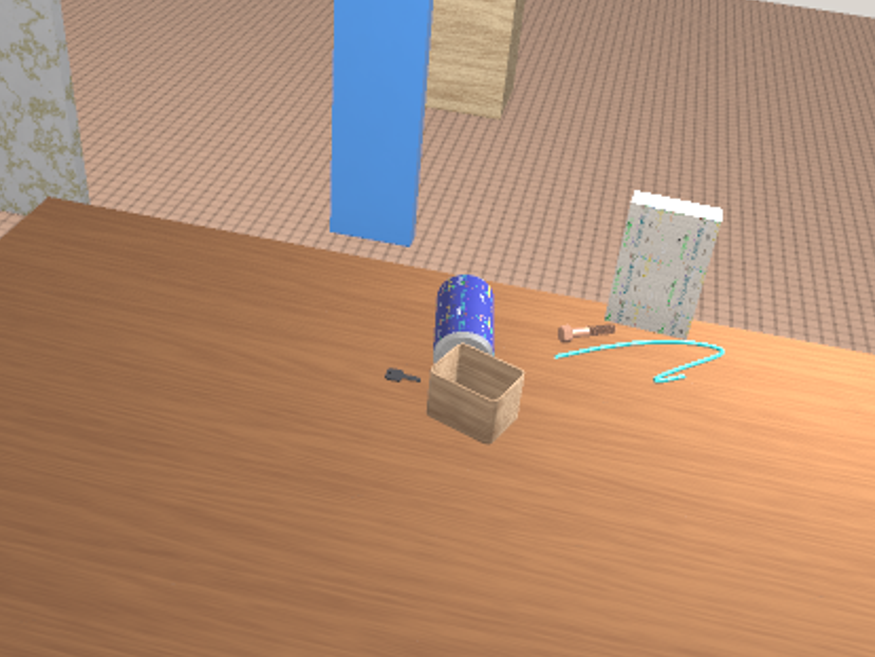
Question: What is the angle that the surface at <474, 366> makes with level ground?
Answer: roughly 90 deg

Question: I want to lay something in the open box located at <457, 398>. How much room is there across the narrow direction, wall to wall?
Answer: roughly 2.4 in

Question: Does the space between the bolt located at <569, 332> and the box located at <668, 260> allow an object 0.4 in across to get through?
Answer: yes

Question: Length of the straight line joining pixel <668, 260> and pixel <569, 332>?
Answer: roughly 5.5 in

